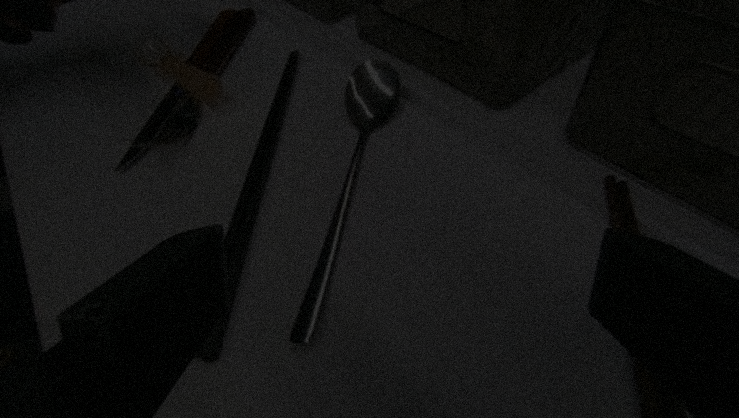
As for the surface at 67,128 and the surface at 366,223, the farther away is the surface at 67,128.
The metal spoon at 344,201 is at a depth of 19.9 cm.
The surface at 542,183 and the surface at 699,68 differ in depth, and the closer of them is the surface at 699,68.
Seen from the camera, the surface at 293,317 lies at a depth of 16.2 cm.
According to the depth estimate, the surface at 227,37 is 32.4 cm from the camera.
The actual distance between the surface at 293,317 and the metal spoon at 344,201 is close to 6.6 cm.
